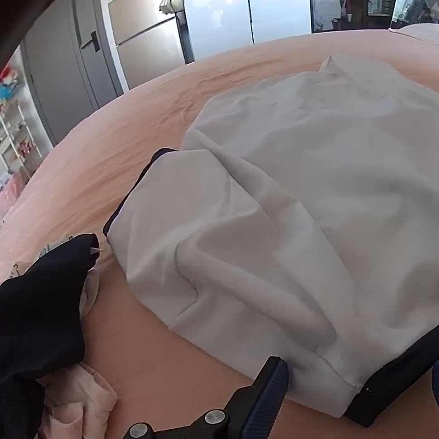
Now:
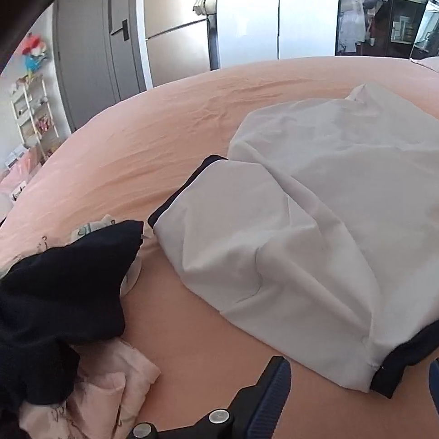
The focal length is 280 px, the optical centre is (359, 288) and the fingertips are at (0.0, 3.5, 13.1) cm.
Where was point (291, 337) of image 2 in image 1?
[239, 350]
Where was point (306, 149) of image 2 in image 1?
[265, 127]
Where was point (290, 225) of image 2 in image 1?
[229, 214]
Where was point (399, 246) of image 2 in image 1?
[366, 221]
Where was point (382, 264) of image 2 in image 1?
[351, 242]
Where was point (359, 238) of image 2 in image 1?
[320, 216]
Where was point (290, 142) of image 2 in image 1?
[249, 122]
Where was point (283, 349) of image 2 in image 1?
[234, 365]
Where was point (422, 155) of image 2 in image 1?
[392, 116]
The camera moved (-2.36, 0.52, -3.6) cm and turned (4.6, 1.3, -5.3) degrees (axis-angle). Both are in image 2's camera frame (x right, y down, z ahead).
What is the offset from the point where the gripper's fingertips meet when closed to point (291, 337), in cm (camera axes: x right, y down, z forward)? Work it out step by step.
Match in image 1: (239, 350)
Lens distortion: too large to triangulate
Estimated depth ~ 15.6 cm
Right of the camera = (x - centre x) * depth / focal length = (291 - 359) * 15.6 / 280 = -3.8 cm
Down from the camera = (y - centre y) * depth / focal length = (337 - 288) * 15.6 / 280 = 2.7 cm
Offset = (right, down, depth) - fingertips = (-3.8, 2.7, 15.6) - (0.0, 3.5, 13.1) = (-3.8, -0.8, 2.5) cm
Is that point where the fingertips would close? no
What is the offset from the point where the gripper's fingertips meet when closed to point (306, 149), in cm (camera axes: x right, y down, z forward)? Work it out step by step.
Match in image 1: (265, 127)
Lens distortion: too large to triangulate
Estimated depth ~ 25.4 cm
Right of the camera ~ -5.3 cm
Down from the camera ~ -14.0 cm
Offset = (right, down, depth) - fingertips = (-5.3, -14.0, 25.4) - (0.0, 3.5, 13.1) = (-5.3, -17.5, 12.3) cm
Is that point where the fingertips would close? no
